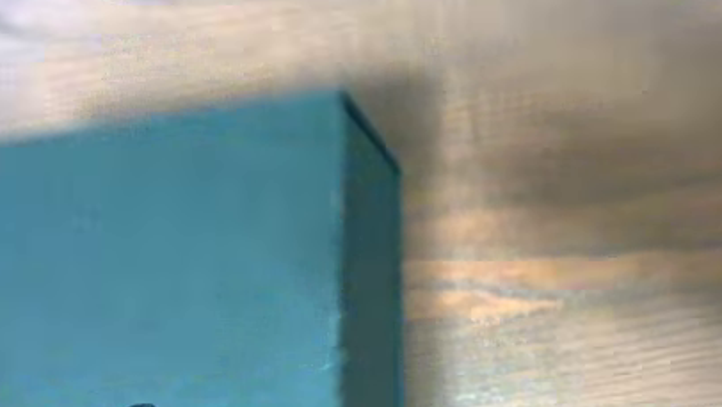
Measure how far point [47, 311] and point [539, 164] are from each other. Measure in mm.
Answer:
Roughly 220mm.
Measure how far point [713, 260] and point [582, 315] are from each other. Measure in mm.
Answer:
Roughly 62mm.
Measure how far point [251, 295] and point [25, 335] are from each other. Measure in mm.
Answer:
Roughly 96mm.
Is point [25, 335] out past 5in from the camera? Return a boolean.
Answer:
true
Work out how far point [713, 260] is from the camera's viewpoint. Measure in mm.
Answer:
Depth: 233mm.
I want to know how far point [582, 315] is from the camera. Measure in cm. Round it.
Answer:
Maybe 25cm.
